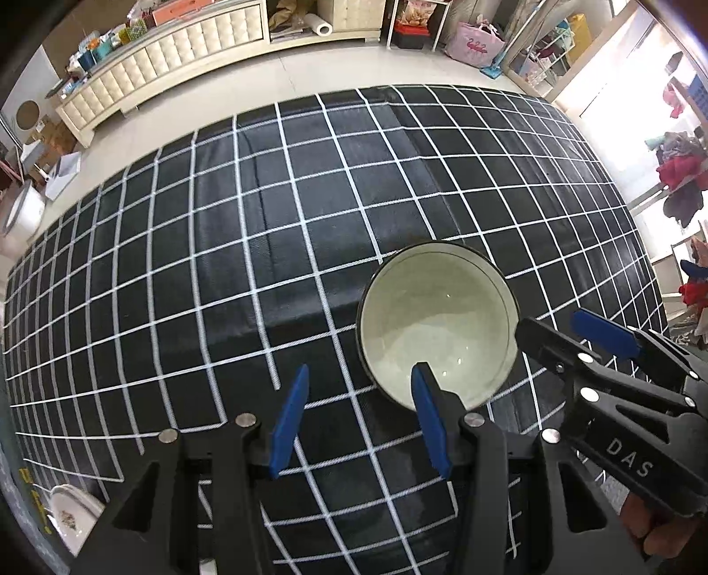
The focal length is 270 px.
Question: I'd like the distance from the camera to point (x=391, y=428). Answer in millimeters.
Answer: 183 mm.

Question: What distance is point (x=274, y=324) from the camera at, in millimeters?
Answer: 194 mm.

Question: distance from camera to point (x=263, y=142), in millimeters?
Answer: 234 mm.

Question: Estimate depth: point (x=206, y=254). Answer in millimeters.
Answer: 202 mm.

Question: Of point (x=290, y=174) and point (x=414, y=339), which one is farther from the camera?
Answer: Point (x=290, y=174).

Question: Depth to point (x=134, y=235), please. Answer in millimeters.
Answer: 199 mm.

